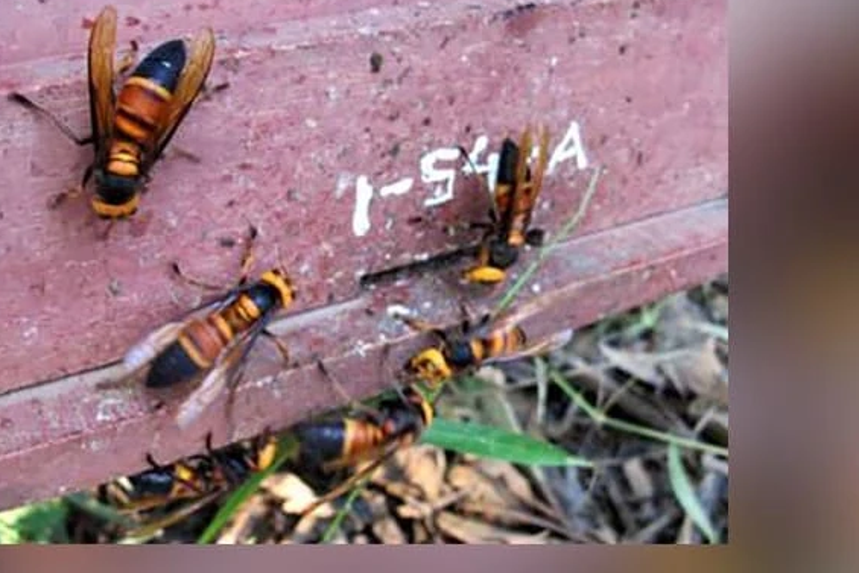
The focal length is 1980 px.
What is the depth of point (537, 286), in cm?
43.7
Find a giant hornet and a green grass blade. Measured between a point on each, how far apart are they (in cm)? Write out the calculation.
Giant hornet: at (133, 111), depth ~ 40.2 cm
Green grass blade: at (497, 444), depth ~ 42.9 cm
Gap in the image plane ~ 10.4 cm
Depth gap = 42.9 - 40.2 = 2.7 cm
Total distance = sqrt(gap in the image plane**2 + depth gap**2) = sqrt(10.4**2 + 2.7**2) = 10.7 cm
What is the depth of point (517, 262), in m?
0.434
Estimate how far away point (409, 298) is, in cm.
43.5
